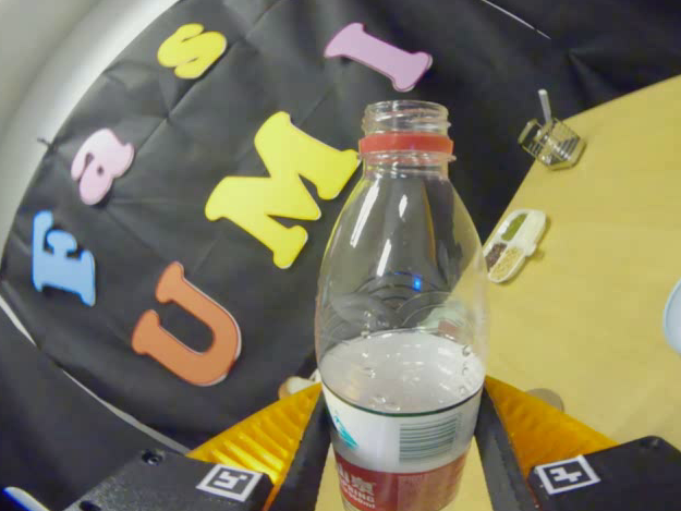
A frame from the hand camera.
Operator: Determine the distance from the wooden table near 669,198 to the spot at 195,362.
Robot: About 1.016 m.
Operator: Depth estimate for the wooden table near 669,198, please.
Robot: About 0.283 m.
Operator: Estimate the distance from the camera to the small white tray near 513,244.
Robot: About 0.599 m.
